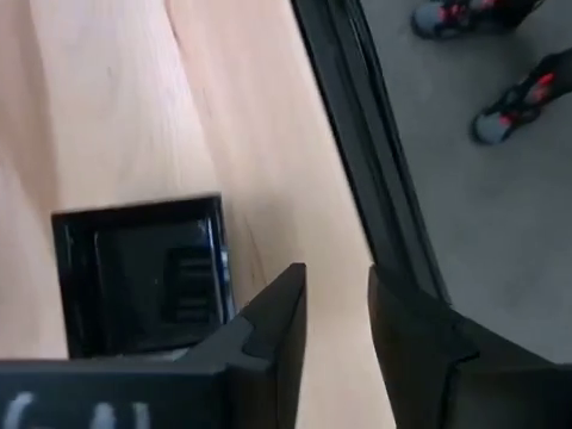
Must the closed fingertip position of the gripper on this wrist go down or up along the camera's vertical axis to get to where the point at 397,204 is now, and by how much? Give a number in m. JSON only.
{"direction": "up", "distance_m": 0.024}

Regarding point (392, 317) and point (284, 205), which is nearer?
point (392, 317)

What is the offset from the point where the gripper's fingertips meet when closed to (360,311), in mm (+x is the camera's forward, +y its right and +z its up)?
(56, 16, -22)

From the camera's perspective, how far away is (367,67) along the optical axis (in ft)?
0.552

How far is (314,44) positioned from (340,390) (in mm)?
150

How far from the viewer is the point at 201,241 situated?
0.498 feet

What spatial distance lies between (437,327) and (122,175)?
14.0 centimetres

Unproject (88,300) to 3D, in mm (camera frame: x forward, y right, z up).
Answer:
(146, -73, -32)

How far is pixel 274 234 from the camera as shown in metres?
0.164

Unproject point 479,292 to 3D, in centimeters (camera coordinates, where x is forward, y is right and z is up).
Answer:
(82.7, 43.1, -17.3)

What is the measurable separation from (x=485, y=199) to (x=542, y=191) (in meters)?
0.140

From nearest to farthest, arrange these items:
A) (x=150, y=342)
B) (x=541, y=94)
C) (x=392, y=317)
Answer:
(x=392, y=317)
(x=150, y=342)
(x=541, y=94)

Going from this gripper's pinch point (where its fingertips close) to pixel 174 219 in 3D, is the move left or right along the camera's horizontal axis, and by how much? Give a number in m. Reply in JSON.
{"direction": "left", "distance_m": 0.059}

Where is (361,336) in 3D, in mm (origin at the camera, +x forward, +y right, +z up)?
(165, 33, -53)

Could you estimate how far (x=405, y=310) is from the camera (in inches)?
3.02

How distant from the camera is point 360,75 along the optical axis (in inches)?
6.60

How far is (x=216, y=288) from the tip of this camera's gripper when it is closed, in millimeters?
61

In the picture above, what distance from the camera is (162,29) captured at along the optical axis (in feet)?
0.546

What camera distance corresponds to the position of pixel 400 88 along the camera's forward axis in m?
0.833

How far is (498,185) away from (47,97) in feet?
2.898

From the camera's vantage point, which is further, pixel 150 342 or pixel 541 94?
pixel 541 94

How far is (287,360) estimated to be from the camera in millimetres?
65

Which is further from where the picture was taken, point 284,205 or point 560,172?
point 560,172

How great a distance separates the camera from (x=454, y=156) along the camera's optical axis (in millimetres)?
833

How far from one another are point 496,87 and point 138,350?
3.066 ft

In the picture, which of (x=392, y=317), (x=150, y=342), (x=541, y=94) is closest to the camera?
(x=392, y=317)

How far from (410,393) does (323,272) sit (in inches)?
3.60
